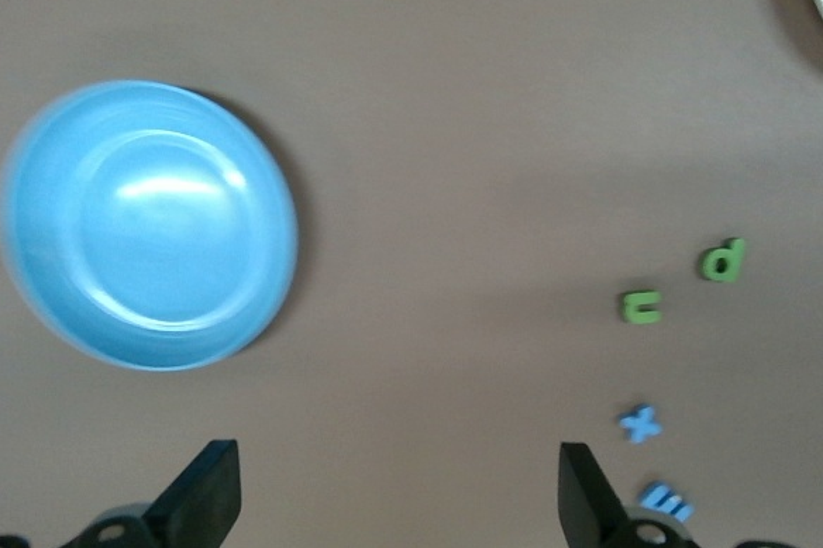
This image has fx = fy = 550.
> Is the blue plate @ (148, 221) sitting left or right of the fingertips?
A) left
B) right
A
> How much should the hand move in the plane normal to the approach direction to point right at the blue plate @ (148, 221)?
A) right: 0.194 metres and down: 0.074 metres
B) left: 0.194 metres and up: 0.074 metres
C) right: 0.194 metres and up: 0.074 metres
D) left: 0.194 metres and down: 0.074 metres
B
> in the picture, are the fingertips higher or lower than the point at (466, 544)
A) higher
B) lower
A
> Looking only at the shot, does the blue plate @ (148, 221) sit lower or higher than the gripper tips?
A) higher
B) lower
A
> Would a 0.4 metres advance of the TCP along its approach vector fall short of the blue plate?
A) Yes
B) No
B
